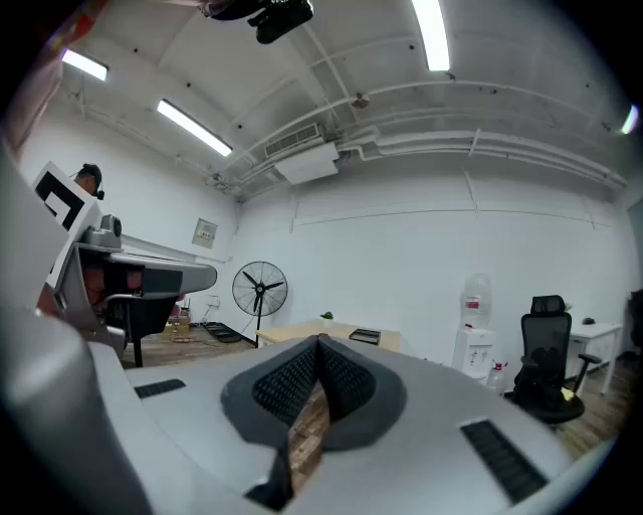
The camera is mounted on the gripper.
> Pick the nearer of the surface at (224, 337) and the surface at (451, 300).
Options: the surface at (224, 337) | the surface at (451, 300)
the surface at (451, 300)
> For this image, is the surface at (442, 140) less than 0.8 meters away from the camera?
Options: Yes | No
No
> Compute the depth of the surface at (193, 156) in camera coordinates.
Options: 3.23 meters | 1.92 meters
1.92 meters
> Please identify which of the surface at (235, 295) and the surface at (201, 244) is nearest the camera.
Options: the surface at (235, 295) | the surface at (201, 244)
the surface at (235, 295)
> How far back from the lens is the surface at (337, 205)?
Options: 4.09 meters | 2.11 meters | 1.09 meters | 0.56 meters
2.11 meters
